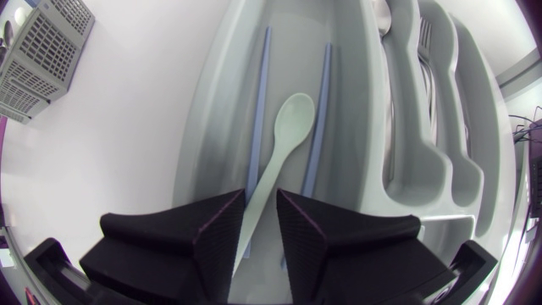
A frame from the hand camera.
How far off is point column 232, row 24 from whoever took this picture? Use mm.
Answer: I'd say 88 millimeters.
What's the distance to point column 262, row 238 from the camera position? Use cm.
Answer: The depth is 11.5 centimeters.
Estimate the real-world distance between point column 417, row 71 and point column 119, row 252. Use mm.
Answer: Roughly 207 millimeters in a straight line.
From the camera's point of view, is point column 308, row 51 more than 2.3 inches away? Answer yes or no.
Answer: Yes.
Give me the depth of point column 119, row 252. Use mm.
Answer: It's about 31 millimeters away.
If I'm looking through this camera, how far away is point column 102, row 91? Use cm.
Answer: 13.9 centimeters or so.
